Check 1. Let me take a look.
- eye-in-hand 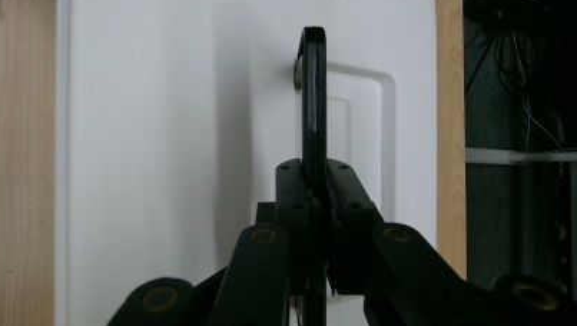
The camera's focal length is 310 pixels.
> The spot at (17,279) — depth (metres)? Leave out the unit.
0.208
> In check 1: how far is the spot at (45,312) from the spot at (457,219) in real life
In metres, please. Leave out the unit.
0.432
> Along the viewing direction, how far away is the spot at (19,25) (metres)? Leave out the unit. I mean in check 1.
0.208
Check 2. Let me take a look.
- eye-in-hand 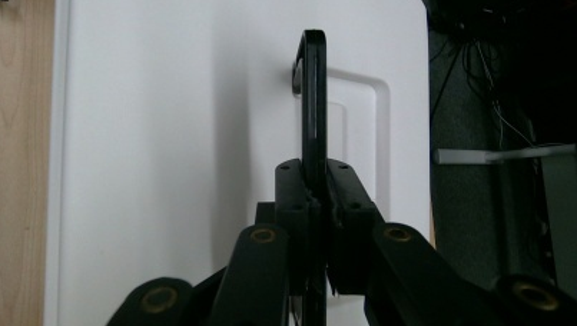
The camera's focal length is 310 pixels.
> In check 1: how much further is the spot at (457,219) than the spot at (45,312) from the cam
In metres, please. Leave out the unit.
0.186
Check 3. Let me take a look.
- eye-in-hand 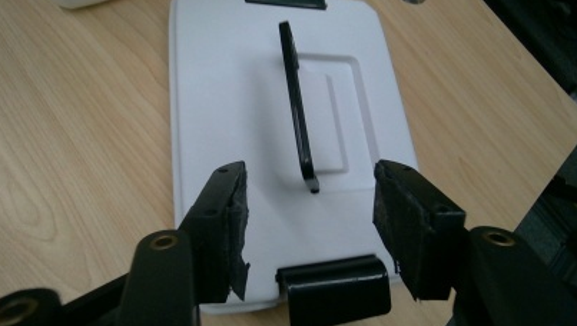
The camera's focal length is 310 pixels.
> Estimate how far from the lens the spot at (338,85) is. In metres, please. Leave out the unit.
0.243
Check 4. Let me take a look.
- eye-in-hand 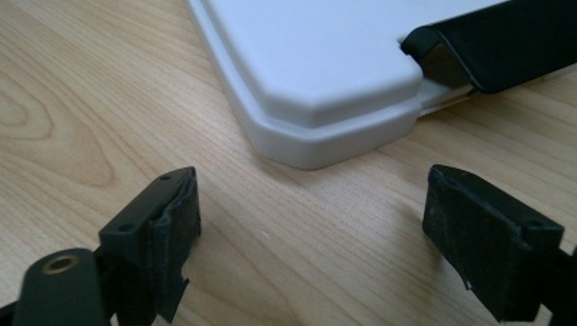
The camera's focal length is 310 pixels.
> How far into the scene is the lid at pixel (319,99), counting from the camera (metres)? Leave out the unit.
0.093
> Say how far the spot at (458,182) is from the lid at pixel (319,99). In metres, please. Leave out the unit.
0.044
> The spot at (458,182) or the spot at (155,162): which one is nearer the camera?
spot at (458,182)
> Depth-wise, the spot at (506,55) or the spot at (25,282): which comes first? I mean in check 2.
spot at (25,282)
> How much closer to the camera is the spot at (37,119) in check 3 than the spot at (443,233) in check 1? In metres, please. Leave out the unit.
0.193
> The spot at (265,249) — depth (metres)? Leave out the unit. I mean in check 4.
0.100
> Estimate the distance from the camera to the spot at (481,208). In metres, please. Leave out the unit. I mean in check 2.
1.443
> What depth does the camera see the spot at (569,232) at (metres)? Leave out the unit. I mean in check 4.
0.105
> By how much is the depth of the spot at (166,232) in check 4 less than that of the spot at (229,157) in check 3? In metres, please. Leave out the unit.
0.134
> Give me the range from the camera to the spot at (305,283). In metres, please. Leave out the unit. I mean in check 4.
0.096
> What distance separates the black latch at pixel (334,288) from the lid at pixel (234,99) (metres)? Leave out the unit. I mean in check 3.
0.135
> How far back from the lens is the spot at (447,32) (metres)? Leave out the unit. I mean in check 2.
1.372
